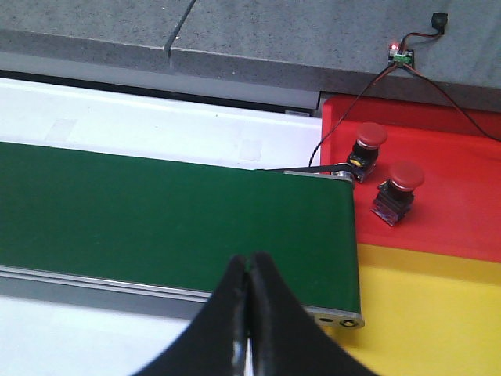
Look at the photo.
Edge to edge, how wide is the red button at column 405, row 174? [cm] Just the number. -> 3.5
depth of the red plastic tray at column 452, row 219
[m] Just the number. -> 0.480
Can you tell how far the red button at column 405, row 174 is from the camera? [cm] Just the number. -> 42.5
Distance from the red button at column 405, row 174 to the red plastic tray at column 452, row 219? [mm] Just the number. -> 112
